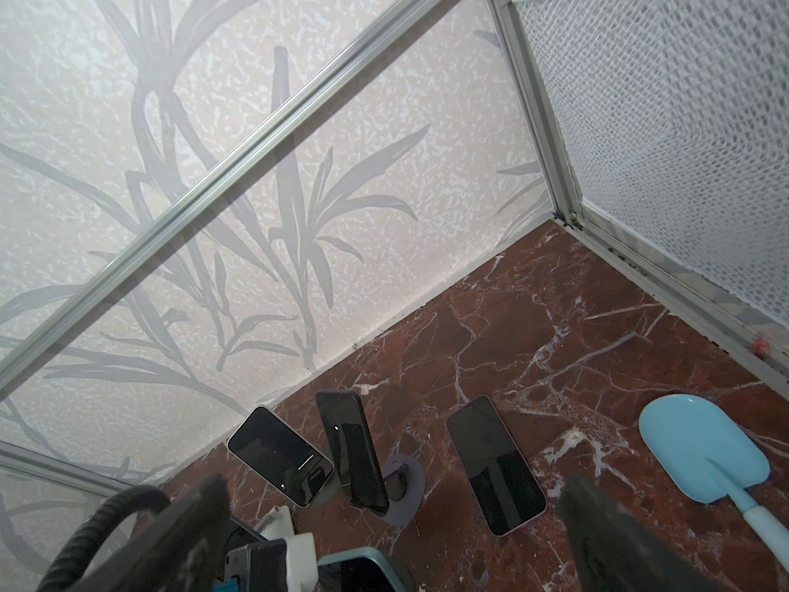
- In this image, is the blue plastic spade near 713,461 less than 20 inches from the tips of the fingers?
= Yes.
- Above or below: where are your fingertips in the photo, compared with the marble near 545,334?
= Below.
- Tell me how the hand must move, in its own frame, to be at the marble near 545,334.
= Right 8.6 inches, down 6.6 inches, forward 13.6 inches.
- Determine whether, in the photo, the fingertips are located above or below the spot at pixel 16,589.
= Above.
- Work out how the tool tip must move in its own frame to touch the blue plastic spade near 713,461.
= Right 11.2 inches, down 6.5 inches, forward 5.7 inches.
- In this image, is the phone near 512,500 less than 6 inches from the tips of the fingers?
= No.
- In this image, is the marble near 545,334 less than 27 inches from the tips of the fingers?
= Yes.
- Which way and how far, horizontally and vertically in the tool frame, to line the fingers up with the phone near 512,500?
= Right 5.3 inches, down 10.5 inches.
